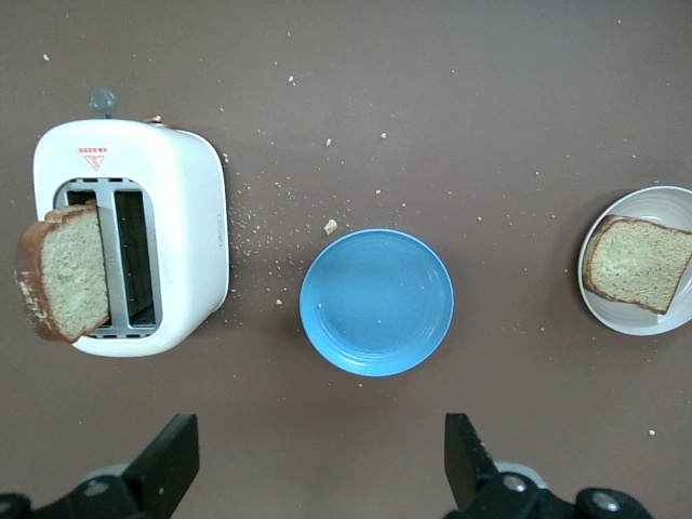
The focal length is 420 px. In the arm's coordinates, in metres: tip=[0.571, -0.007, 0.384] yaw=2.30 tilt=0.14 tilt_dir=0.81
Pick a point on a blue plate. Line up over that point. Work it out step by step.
Blue plate: pixel (375, 294)
Where the gripper would land: (337, 246)
Offset right in the image ≈ 0.048 m
Offset up in the image ≈ -0.067 m
Image right, in the arm's axes = (cos(yaw), sin(yaw)) = (cos(2.30), sin(2.30)) = (-0.666, 0.746)
Image up, in the arm's axes = (-sin(yaw), cos(yaw)) = (-0.746, -0.666)
Move = offset right × image right + offset up × image up = 0.048 × (-0.666, 0.746) + (-0.067) × (-0.746, -0.666) = (0.018, 0.080) m
Target = tip + move = (0.571, -0.007) + (0.018, 0.080) = (0.589, 0.073) m
Distance to move = √(0.018² + 0.080²) = 0.082 m
Already lined up (within 0.02 m)? 0.082 ≥ 0.02, so no
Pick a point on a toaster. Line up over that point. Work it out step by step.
Toaster: pixel (152, 177)
Where the gripper would land: (337, 246)
Offset right in the image ≈ -0.156 m
Offset up in the image ≈ 0.092 m
Image right, in the arm's axes = (cos(yaw), sin(yaw)) = (cos(2.30), sin(2.30)) = (-0.666, 0.746)
Image up, in the arm's axes = (-sin(yaw), cos(yaw)) = (-0.746, -0.666)
Move = offset right × image right + offset up × image up = -0.156 × (-0.666, 0.746) + 0.092 × (-0.746, -0.666) = (0.035, -0.178) m
Target = tip + move = (0.571, -0.007) + (0.035, -0.178) = (0.606, -0.185) m
Distance to move = √(0.035² + (-0.178)²) = 0.181 m
Already lined up (within 0.02 m)? 0.181 ≥ 0.02, so no
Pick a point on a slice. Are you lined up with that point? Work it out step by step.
Slice: pixel (61, 270)
Where the gripper would land: (337, 246)
Offset right in the image ≈ -0.214 m
Offset up in the image ≈ 0.023 m (as if seen from straight overhead; perspective puts the point's pixel below the landing spot)
Image right, in the arm's axes = (cos(yaw), sin(yaw)) = (cos(2.30), sin(2.30)) = (-0.666, 0.746)
Image up, in the arm's axes = (-sin(yaw), cos(yaw)) = (-0.746, -0.666)
Move = offset right × image right + offset up × image up = -0.214 × (-0.666, 0.746) + 0.023 × (-0.746, -0.666) = (0.125, -0.175) m
Target = tip + move = (0.571, -0.007) + (0.125, -0.175) = (0.696, -0.182) m
Distance to move = √(0.125² + (-0.175)²) = 0.215 m
Lined up (within 0.02 m)? 0.215 ≥ 0.02, so no
